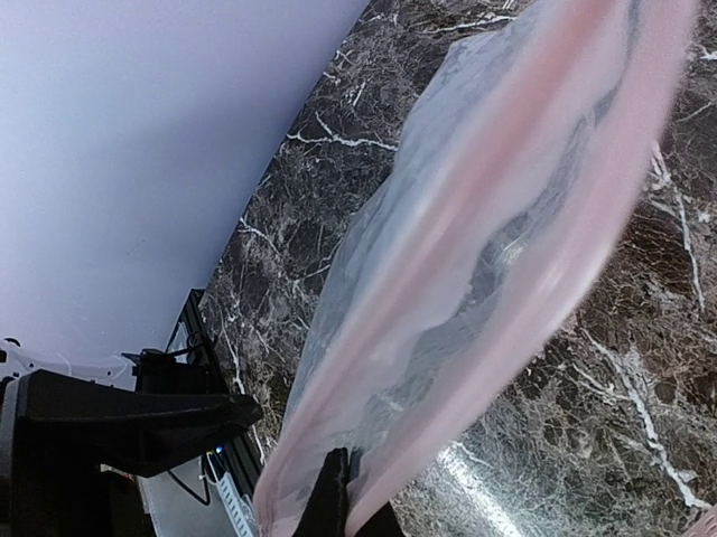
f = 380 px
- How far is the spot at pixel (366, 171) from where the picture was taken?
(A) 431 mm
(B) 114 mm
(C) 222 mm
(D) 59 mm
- A
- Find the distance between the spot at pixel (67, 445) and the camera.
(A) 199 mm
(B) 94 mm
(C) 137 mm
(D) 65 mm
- B
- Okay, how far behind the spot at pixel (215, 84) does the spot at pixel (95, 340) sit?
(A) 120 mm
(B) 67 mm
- A
